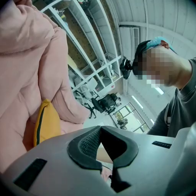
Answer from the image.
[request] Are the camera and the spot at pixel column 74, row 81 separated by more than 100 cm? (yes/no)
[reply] Yes.
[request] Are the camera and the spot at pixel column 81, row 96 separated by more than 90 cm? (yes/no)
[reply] Yes.
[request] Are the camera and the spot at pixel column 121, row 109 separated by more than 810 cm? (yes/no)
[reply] No.
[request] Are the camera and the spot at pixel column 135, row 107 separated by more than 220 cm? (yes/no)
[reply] Yes.
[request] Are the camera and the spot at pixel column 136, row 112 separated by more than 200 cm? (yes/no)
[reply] Yes.
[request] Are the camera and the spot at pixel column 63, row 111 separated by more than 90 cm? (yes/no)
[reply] No.
